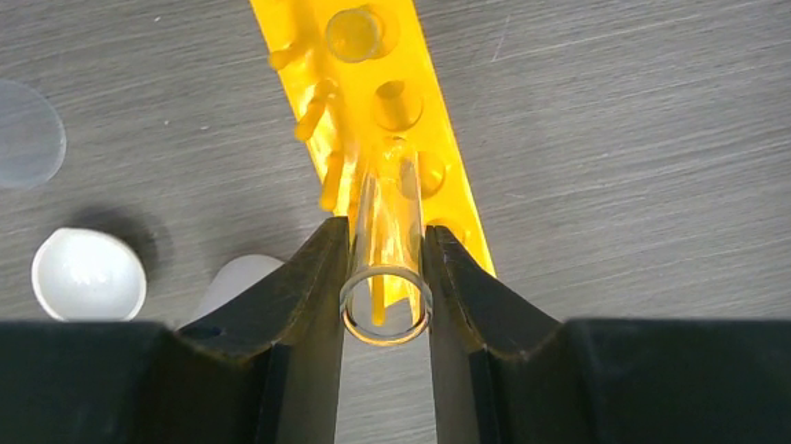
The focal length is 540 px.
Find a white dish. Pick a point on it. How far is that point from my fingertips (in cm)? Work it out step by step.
Where the fingertips would meet: at (385, 238), depth ≈ 14.9 cm
White dish: at (88, 276), depth ≈ 31.7 cm
Forward = object depth - fingertip depth = 31.7 - 14.9 = 16.8 cm
Right of the fingertips ≈ -18.0 cm
Down from the fingertips ≈ 4.4 cm
Total distance = √(forward² + right² + down²) = √(16.8² + (-18.0)² + 4.4²) = 25.0 cm
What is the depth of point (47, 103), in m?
0.30
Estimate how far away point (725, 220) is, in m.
0.35
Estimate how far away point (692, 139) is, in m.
0.33
